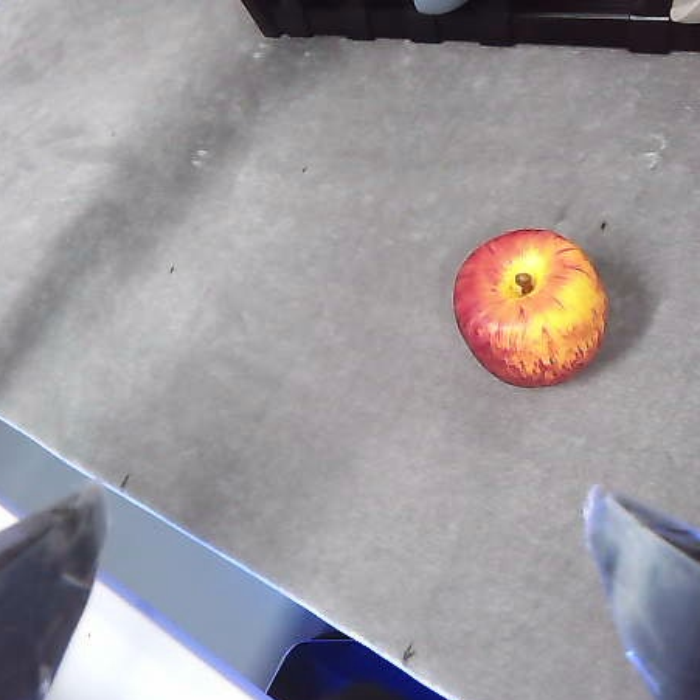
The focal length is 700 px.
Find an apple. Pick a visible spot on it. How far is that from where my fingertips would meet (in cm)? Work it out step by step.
Where the fingertips would meet: pixel (351, 505), depth: about 13.4 cm
Apple: pixel (530, 304), depth: about 31.5 cm
Forward = object depth - fingertip depth = 31.5 - 13.4 = 18.1 cm
Right of the fingertips: about 8.0 cm
Down from the fingertips: about -5.5 cm
Straight-line distance = sqrt(forward^2 + right^2 + down^2) = sqrt(18.1^2 + 8.0^2 + (-5.5)^2) = 20.5 cm
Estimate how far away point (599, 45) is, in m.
0.43
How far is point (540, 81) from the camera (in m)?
0.44
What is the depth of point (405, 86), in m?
0.49
